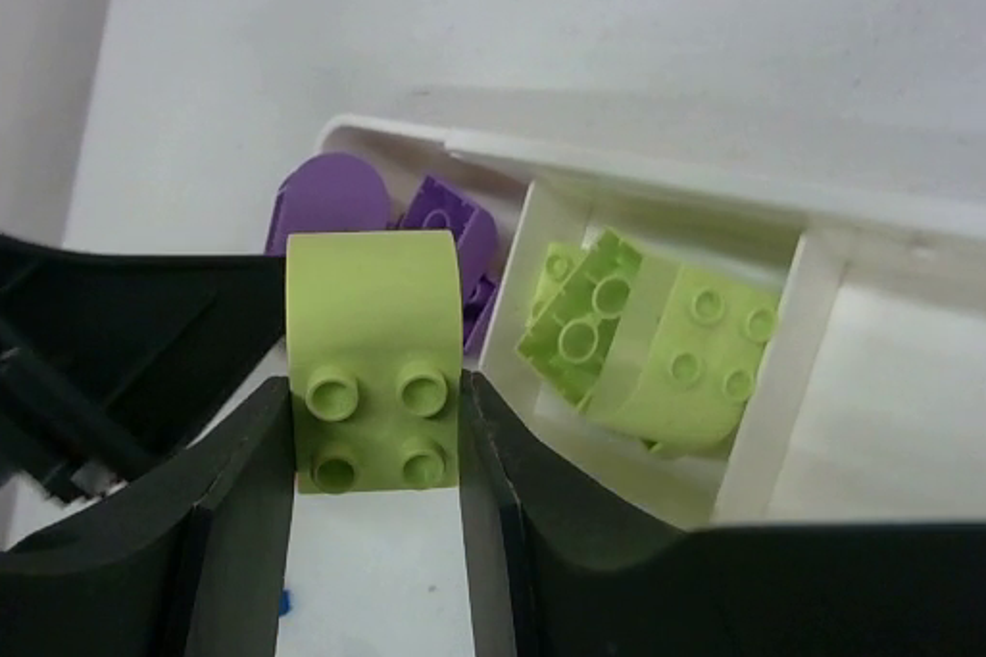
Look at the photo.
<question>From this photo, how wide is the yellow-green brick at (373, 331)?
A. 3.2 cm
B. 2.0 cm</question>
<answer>A.</answer>
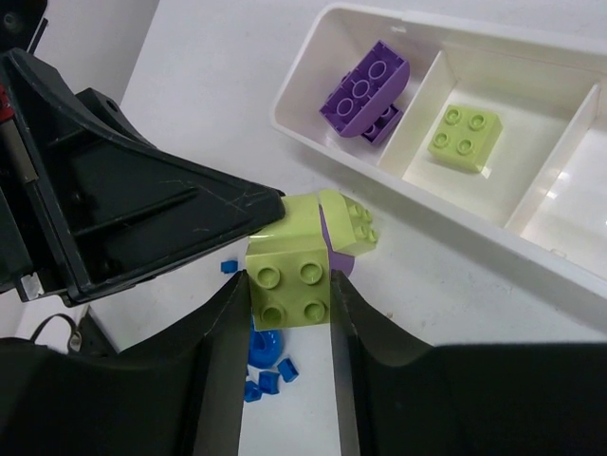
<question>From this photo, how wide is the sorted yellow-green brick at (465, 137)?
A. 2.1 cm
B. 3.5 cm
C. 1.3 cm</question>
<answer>B.</answer>
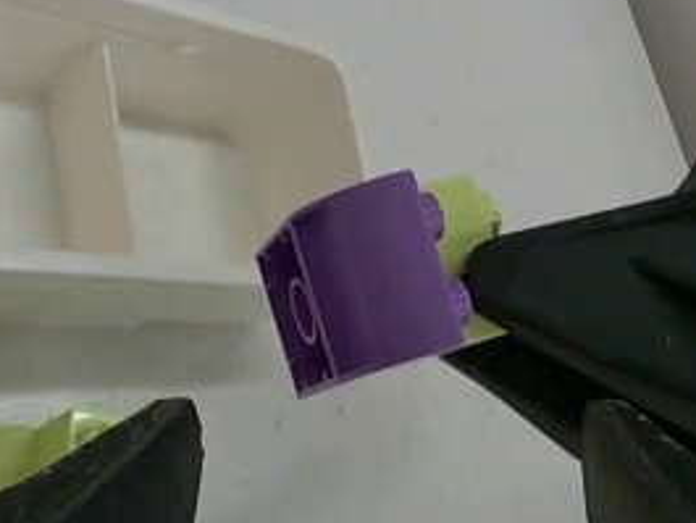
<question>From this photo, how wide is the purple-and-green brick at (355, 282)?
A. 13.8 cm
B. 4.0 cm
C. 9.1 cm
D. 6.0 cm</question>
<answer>B.</answer>
